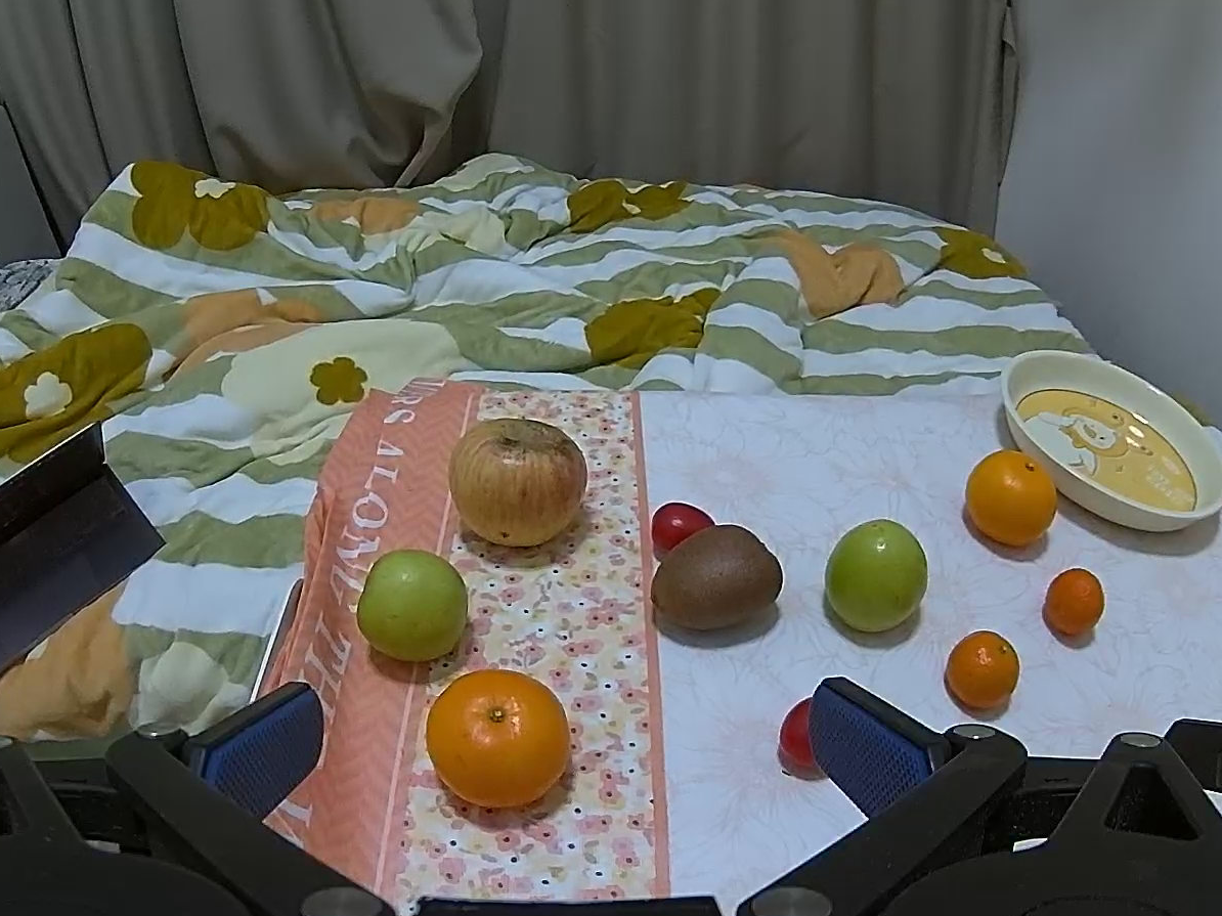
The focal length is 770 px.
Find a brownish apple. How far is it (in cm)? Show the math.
Pixel: (519, 480)
Edge pixels: (448, 483), (586, 483)
Span in pixels = 586 − 448 = 138 px
True span ≈ 7.1 cm
Depth = focal length × true span ÷ span in pixels = 770 × 7.1 ÷ 138 = 39.6 cm
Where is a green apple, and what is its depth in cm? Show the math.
Pixel: (411, 603)
Edge pixels: (412, 549), (412, 663)
Span in pixels = 663 − 549 = 114 px
True span ≈ 5.2 cm
Depth = focal length × true span ÷ span in pixels = 770 × 5.2 ÷ 114 = 35.1 cm
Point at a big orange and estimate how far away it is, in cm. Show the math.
Pixel: (498, 736)
Edge pixels: (425, 739), (571, 739)
Span in pixels = 571 − 425 = 146 px
True span ≈ 5.7 cm
Depth = focal length × true span ÷ span in pixels = 770 × 5.7 ÷ 146 = 30.1 cm
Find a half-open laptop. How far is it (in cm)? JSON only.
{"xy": [15, 550], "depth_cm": 68.9}
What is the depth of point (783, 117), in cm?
140.3
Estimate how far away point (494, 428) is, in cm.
39.8
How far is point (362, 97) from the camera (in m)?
1.275
